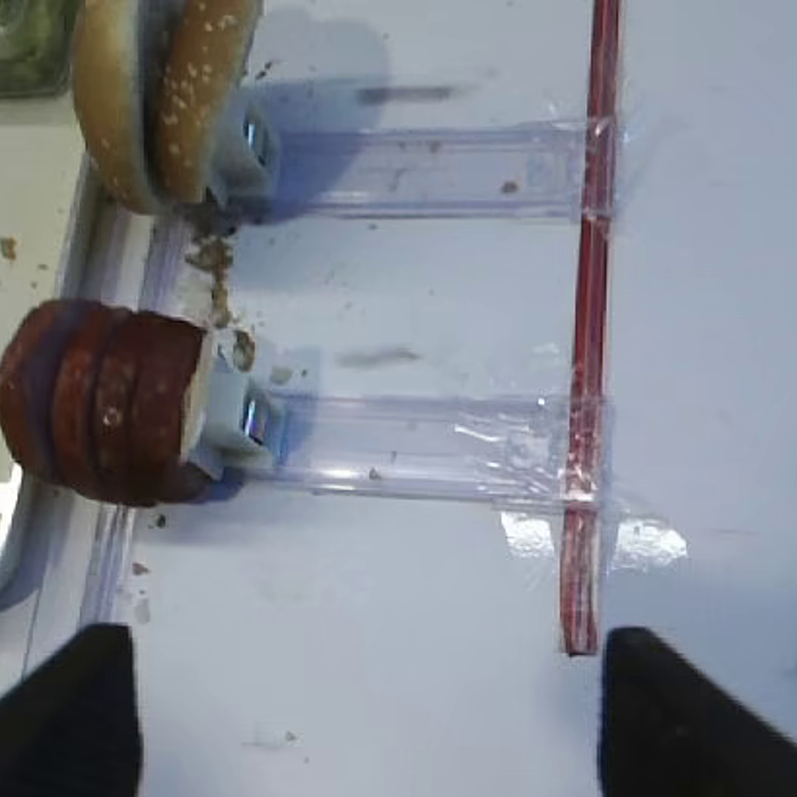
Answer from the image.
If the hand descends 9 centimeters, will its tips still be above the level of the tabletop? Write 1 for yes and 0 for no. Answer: 1
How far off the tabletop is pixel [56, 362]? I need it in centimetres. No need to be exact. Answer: It's 7 centimeters up.
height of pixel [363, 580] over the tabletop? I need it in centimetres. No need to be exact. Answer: It's 0 centimeters up.
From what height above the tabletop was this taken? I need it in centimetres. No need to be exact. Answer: The camera is at 32 centimeters.
